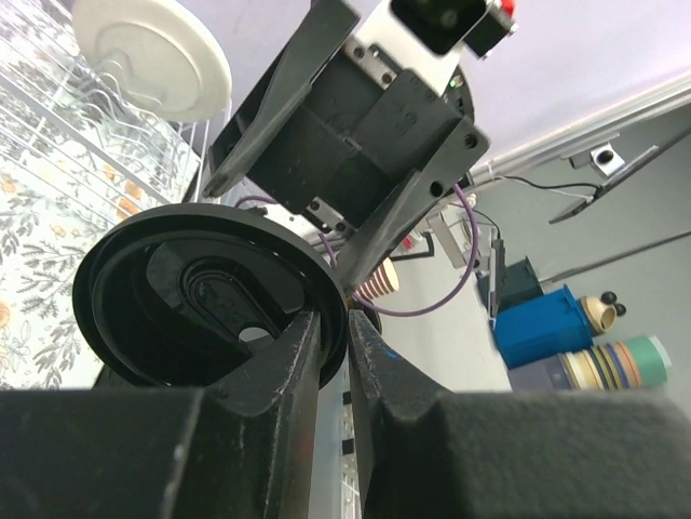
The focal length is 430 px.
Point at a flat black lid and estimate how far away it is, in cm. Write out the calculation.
Position in the image: (194, 292)
Edge pixels: (71, 294), (340, 294)
Size in the image = 340 - 71 = 269 px
Physical size ≈ 8.7 cm
Distance = focal length · physical size / size in the image = 430 · 8.7 / 269 = 13.9 cm
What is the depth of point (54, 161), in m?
0.493
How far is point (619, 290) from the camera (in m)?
2.469
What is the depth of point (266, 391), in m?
0.074
